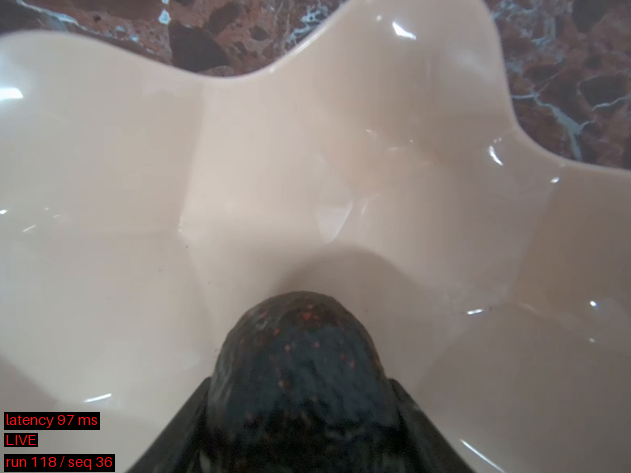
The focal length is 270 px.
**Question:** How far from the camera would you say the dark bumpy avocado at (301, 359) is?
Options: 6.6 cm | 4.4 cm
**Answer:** 6.6 cm

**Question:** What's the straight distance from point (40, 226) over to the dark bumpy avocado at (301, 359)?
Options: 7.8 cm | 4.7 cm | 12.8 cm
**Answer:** 7.8 cm

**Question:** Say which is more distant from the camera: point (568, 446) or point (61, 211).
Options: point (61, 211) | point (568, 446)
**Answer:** point (568, 446)

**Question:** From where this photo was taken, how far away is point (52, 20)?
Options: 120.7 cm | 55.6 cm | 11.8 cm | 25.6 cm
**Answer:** 11.8 cm

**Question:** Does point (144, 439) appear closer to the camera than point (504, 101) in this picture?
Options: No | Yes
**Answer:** No

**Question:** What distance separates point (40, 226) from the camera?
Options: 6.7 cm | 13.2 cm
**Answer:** 6.7 cm

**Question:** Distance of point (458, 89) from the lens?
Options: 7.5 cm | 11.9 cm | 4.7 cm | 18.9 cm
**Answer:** 7.5 cm

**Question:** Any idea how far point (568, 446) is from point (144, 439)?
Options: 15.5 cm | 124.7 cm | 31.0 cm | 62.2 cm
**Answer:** 15.5 cm

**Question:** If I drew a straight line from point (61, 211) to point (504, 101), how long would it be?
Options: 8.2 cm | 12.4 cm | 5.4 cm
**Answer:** 12.4 cm

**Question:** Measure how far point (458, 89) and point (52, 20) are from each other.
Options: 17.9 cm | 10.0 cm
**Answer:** 17.9 cm

